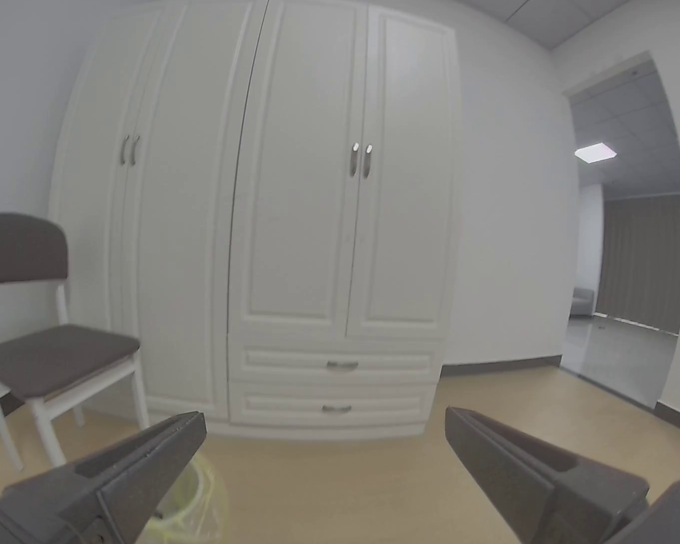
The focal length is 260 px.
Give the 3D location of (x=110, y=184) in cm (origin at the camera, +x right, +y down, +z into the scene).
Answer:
(-78.7, -31.6, 67.4)

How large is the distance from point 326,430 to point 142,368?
2.414 feet

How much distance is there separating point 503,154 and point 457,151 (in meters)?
0.968

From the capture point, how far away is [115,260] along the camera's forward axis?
0.700 meters

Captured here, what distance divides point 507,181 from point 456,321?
0.982 meters

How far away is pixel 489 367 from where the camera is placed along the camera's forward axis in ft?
5.402

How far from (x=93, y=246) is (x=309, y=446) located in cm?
109.3

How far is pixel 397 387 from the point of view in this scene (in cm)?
91.7

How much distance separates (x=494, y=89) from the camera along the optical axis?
1469mm

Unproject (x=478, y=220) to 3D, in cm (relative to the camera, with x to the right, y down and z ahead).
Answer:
(85.8, -32.2, 149.5)

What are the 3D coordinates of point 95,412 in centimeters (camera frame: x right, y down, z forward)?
(-101.8, 58.2, 70.5)

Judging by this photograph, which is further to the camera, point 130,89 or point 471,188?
point 471,188

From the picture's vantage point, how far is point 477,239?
1.504m

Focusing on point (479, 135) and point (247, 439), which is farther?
point (479, 135)

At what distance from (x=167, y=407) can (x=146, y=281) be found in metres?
0.482

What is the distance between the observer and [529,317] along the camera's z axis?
165.1 cm

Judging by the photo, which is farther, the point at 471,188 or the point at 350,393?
the point at 471,188

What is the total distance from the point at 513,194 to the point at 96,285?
227.1 centimetres

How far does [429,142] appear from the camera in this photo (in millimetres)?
861

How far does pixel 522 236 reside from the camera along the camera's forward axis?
5.165ft

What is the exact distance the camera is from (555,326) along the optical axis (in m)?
1.728
